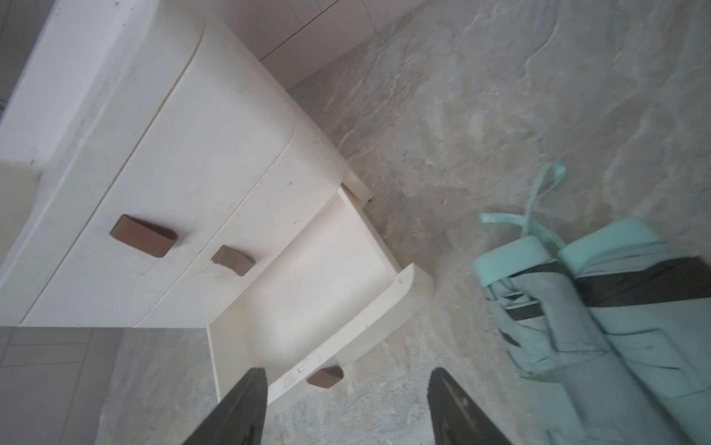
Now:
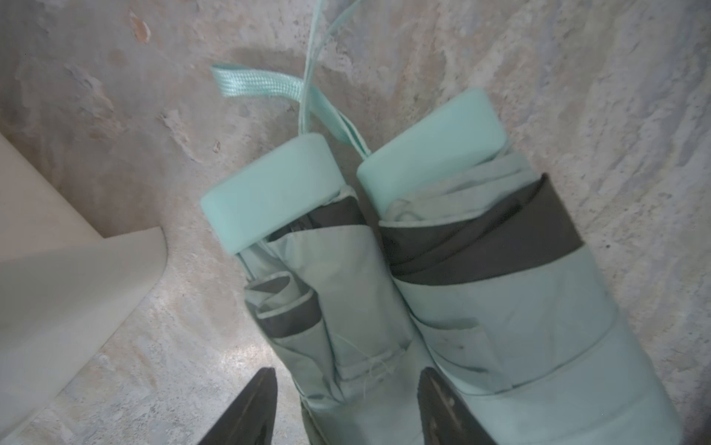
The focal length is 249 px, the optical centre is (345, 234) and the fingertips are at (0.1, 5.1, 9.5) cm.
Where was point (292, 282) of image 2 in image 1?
[526, 295]
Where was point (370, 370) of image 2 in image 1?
[580, 351]
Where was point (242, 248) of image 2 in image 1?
[493, 281]
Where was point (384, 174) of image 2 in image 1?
[577, 252]
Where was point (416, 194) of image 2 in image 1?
[599, 260]
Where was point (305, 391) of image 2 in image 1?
[532, 356]
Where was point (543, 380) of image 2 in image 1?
out of view
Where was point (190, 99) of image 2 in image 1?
[459, 225]
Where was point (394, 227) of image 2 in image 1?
[587, 276]
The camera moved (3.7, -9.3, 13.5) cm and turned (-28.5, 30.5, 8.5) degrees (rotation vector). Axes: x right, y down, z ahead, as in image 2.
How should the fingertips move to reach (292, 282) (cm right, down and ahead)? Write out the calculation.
Match in image 1: (526, 295)
Lens distortion: small
Without the rotation = (526, 295) rotated by (28.5, -30.5, -8.5) degrees = (367, 152)
Parallax in y = 152 − 282 = -130 px
Pixels from centre = 152 − 234 = -82 px
Depth = (focal length × move down − pixels from centre × move ahead) / parallax = (249 × (-9.3) − (-82) × 13.5) / (-130) = (-2315.7 − (-1107)) / (-130) = -1208.7 / (-130) = 9.3 cm
Right of the camera = (x − centre x) × depth / focal length = (292 − 345) × 9.3 / 249 = -2.0 cm
Down from the camera = (y − centre y) × depth / focal length = (282 − 234) × 9.3 / 249 = 1.8 cm
From the fingertips = (right, down, depth) − fingertips = (-2.0, 1.8, 9.3) − (0.1, 5.1, 9.5) = (-2.1, -3.3, -0.2) cm
If I closed now, would that point be between the fingertips? no
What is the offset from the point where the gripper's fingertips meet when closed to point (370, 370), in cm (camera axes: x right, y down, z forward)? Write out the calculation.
Match in image 1: (580, 351)
Lens distortion: small
Without the rotation = (580, 351) rotated by (28.5, -30.5, -8.5) degrees = (397, 189)
Parallax in y = 189 − 370 = -181 px
Pixels from centre = 189 − 234 = -45 px
Depth = (focal length × move down − pixels from centre × move ahead) / parallax = (249 × (-9.3) − (-45) × 13.5) / (-181) = (-2315.7 − (-607.5)) / (-181) = -1708.2 / (-181) = 9.4 cm
Right of the camera ≈ 1.0 cm
Down from the camera ≈ 4.8 cm
From the fingertips = (right, down, depth) − fingertips = (1.0, 4.8, 9.4) − (0.1, 5.1, 9.5) = (0.9, -0.3, -0.1) cm
If I closed now, would that point be between the fingertips? yes
